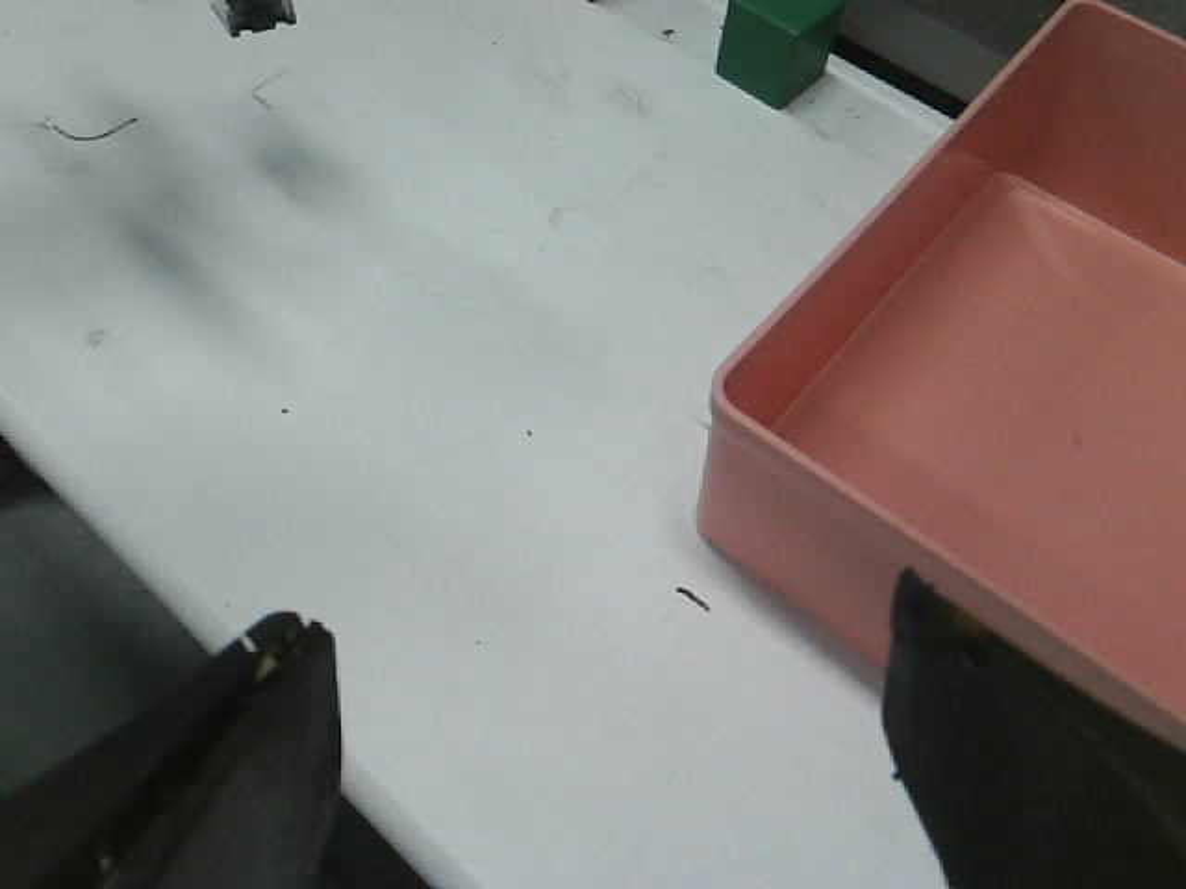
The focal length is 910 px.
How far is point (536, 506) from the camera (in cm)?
38.7
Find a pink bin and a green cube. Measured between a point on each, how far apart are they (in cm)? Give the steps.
Pink bin: at (957, 408), depth ~ 42.3 cm
Green cube: at (775, 41), depth ~ 50.7 cm
Difference in the image plane ~ 21.4 cm
Depth difference = 50.7 - 42.3 = 8.4 cm
Straight-line distance = sqrt(difference in the image plane**2 + depth difference**2) = sqrt(21.4**2 + 8.4**2) = 23.0 cm
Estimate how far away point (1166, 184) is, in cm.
46.2
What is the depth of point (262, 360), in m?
0.416
